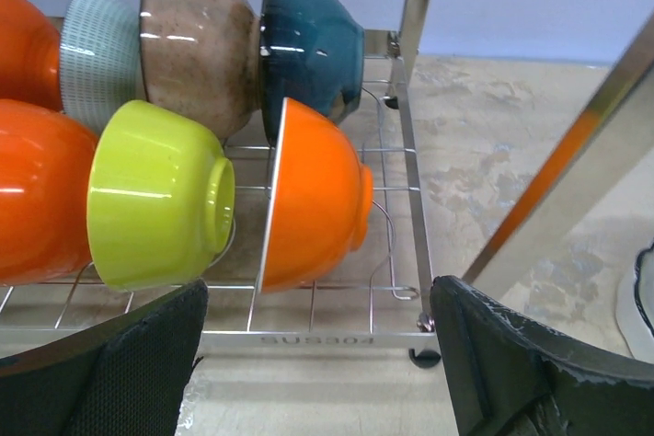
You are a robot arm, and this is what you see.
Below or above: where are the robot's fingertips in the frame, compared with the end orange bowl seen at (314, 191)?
below
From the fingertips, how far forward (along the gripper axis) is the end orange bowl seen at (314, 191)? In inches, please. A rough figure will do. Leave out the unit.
2
